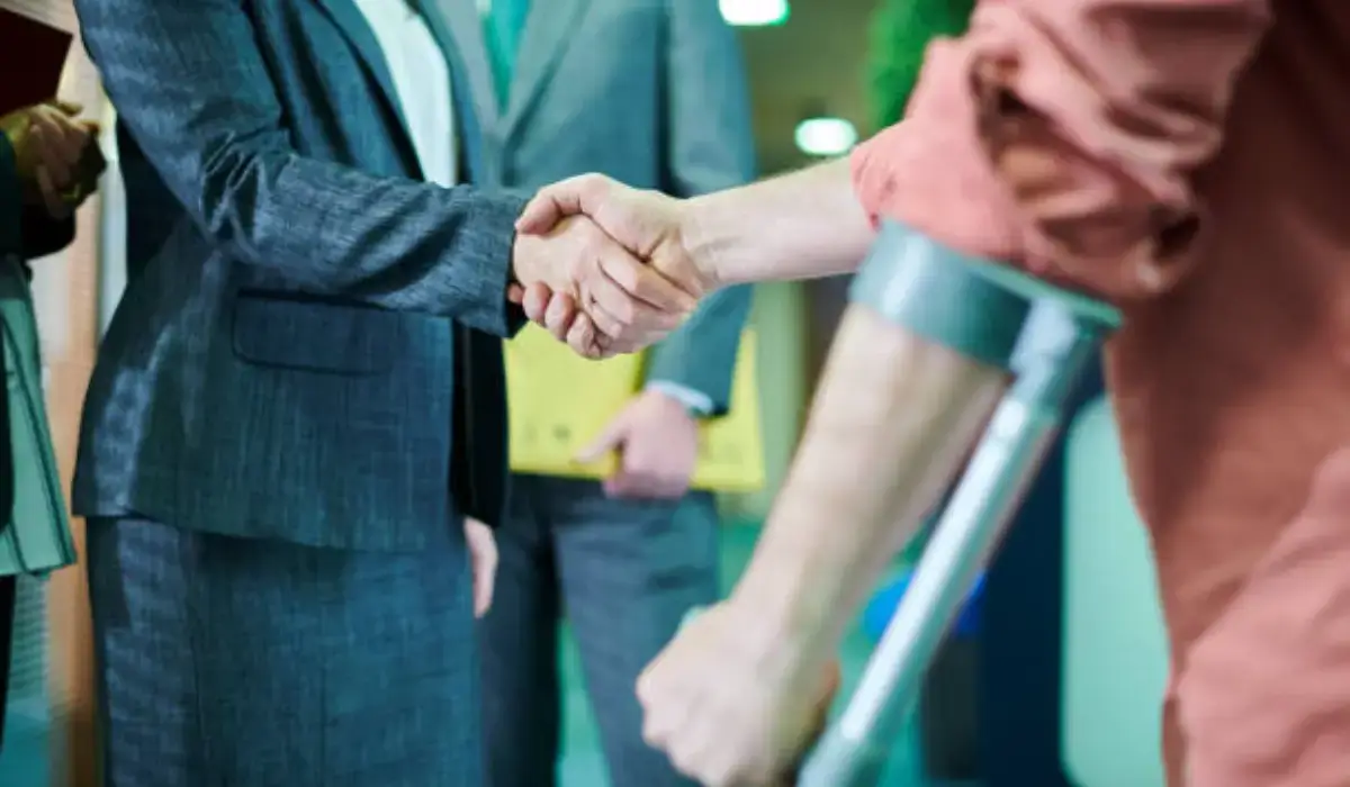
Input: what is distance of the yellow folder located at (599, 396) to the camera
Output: Around 200.1cm
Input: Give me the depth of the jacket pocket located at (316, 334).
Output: Around 159.1cm
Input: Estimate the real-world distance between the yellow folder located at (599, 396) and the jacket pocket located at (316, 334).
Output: Around 46.8cm
